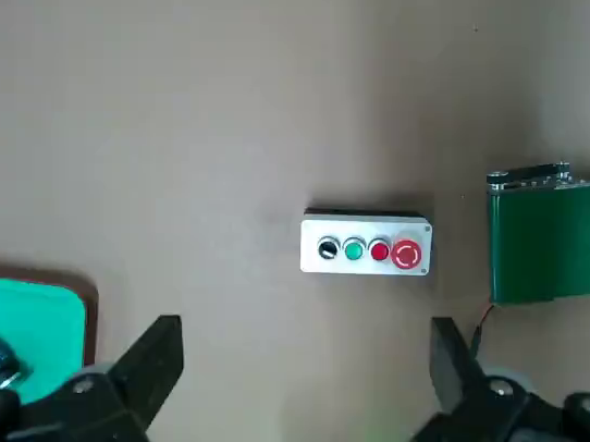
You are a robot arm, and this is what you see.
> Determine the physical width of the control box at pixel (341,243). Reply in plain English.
The real-world width of the control box at pixel (341,243) is close to 8.1 centimeters.
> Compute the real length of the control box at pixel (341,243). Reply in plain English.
The real-world length of the control box at pixel (341,243) comes to approximately 17.0 centimeters.
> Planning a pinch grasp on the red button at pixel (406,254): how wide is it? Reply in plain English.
To grasp the red button at pixel (406,254), the gripper must open about 3.7 centimeters.
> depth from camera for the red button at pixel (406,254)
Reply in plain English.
The depth of the red button at pixel (406,254) is 53.2 centimeters.
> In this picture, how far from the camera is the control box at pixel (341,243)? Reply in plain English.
The control box at pixel (341,243) has a depth from the camera of 54.6 centimeters.
